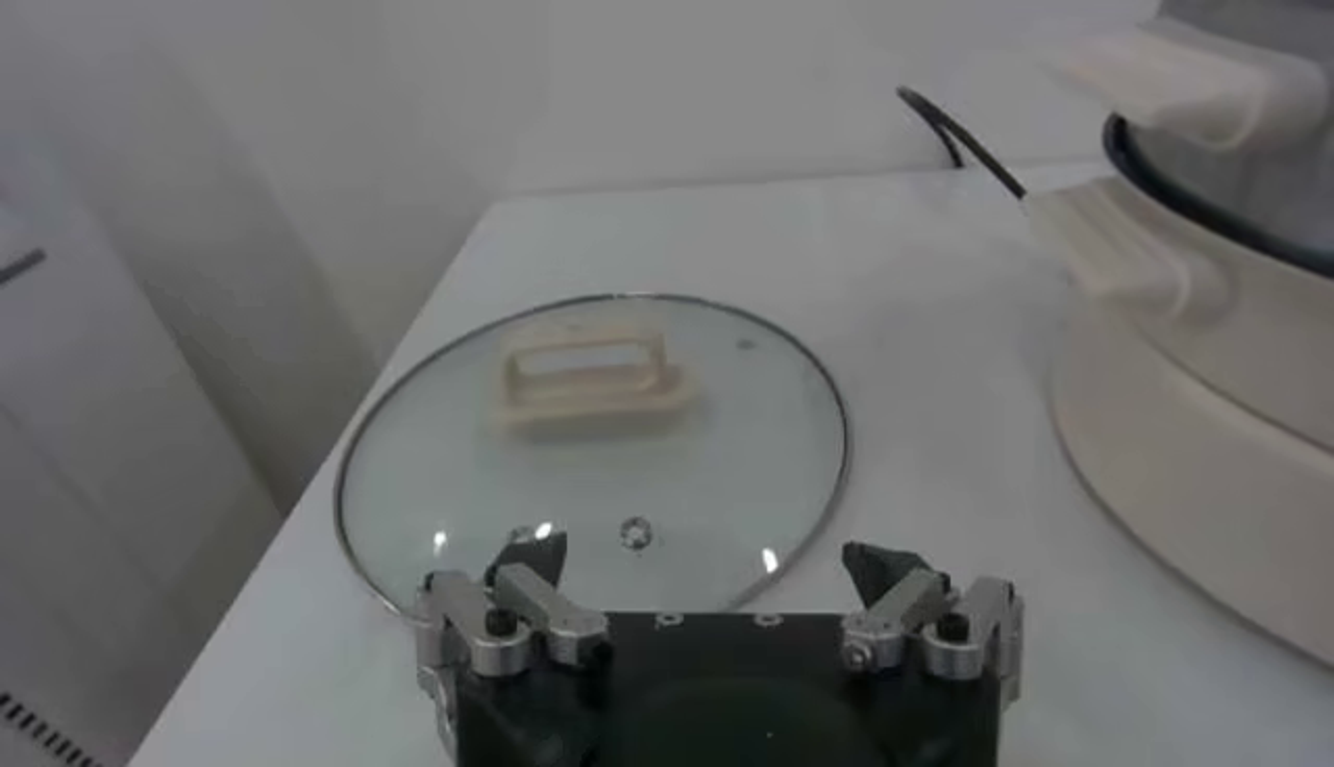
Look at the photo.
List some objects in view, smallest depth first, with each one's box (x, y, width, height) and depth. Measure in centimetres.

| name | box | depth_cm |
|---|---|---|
| cream electric pot | [1026, 0, 308, 663] | 25.6 |
| glass pot lid | [336, 296, 514, 321] | 36.3 |
| black power cord | [896, 88, 132, 112] | 57.7 |

